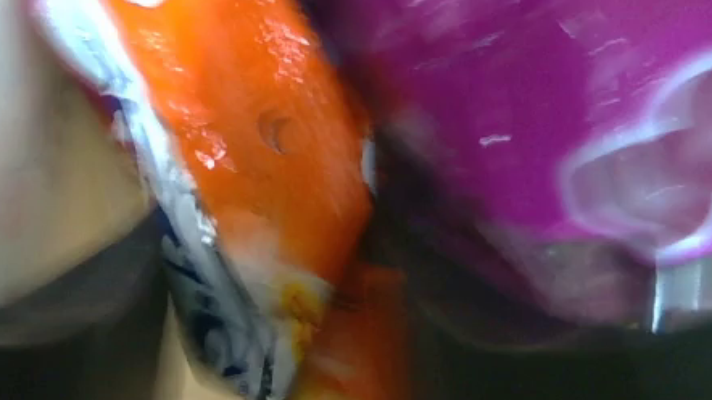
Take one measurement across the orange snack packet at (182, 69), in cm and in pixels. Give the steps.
Real size ≈ 3.2 cm
Opposite edges: (116, 101), (300, 14)
Apparent size = √((300 - 116)² + (101 - 14)²) = 204 px
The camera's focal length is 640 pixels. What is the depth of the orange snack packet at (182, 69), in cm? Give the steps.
Distance = focal length · real size / apparent size = 640 · 3.2 / 204 = 10.0 cm
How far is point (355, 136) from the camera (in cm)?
10.0
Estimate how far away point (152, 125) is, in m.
0.10
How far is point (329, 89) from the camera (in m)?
0.10
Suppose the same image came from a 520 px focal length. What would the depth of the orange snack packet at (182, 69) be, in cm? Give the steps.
Distance = focal length · real size / apparent size = 520 · 3.2 / 204 = 8.2 cm
